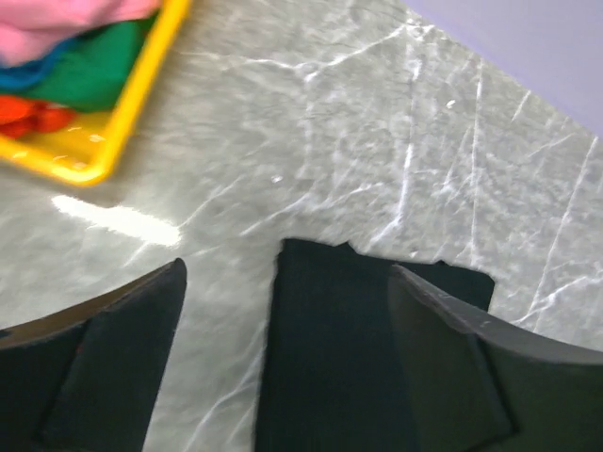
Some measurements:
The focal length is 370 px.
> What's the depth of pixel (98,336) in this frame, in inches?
3.4 inches, roughly.
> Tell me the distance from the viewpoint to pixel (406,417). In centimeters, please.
38.5 centimeters.
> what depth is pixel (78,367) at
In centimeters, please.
Roughly 8.0 centimeters from the viewpoint.
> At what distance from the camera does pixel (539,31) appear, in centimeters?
It's about 43.6 centimeters away.
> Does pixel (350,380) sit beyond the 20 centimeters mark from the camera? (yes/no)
yes
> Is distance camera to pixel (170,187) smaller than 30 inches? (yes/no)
yes
